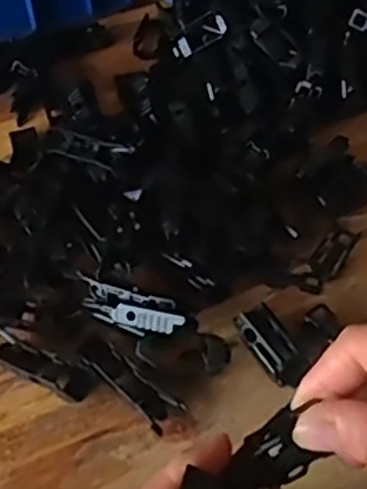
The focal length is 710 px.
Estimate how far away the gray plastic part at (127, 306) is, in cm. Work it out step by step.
Edges: (84, 298), (186, 326)
True size ~ 5.9 cm
Size in the image = sqrt((186 - 84)**2 + (326 - 298)**2) = 106 px
Distance = focal length * true size / size in the image = 710 * 5.9 / 106 = 39.5 cm
